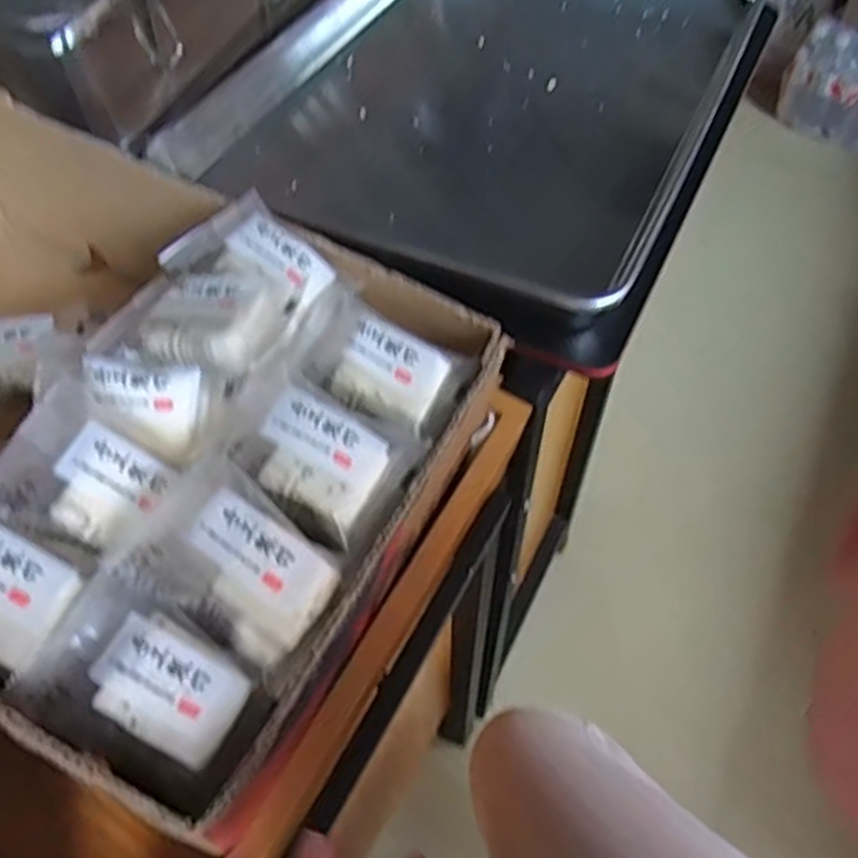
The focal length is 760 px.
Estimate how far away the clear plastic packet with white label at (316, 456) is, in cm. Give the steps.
Opposite edges: (263, 414), (388, 503)
True span ≈ 7.8 cm
Apparent span = √((388 − 263)² + (503 − 414)²) = 153 px
Depth = focal length × true span / apparent span = 760 × 7.8 / 153 = 38.7 cm
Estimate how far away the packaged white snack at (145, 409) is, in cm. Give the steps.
Opposite edges: (86, 392), (209, 392)
True span ≈ 6.4 cm
Apparent span = 209 − 86 = 123 px
Depth = focal length × true span / apparent span = 760 × 6.4 / 123 = 39.5 cm
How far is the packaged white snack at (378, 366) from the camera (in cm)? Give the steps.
Opposite edges: (301, 329), (456, 404)
True span ≈ 9.4 cm
Apparent span = √((456 − 301)² + (404 − 329)²) = 172 px
Depth = focal length × true span / apparent span = 760 × 9.4 / 172 = 41.5 cm
